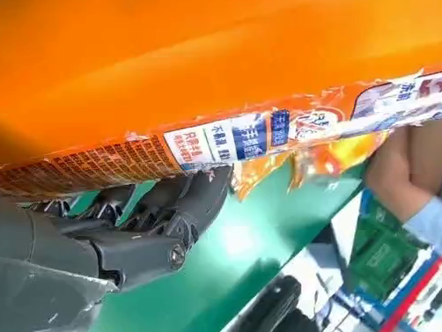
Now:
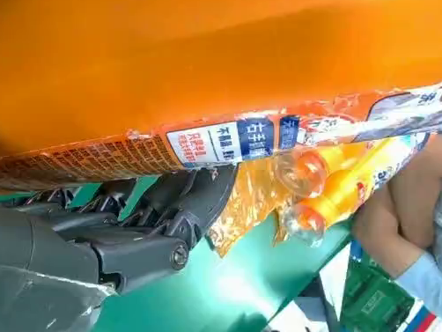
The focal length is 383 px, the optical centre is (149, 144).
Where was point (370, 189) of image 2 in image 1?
[385, 134]
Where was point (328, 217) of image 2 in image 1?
[344, 161]
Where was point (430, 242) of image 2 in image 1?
[439, 189]
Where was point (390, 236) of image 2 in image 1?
[401, 183]
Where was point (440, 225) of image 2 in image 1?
out of view
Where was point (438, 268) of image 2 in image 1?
out of view
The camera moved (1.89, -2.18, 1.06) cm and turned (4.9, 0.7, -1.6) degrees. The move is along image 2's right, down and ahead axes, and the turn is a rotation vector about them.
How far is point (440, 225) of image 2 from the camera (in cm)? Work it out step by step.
Same point in image 1: out of view, so can't triangulate
Estimated depth ≈ 59.2 cm
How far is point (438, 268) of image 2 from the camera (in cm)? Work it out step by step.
Same point in image 1: out of view, so can't triangulate
Estimated depth ≈ 61.5 cm
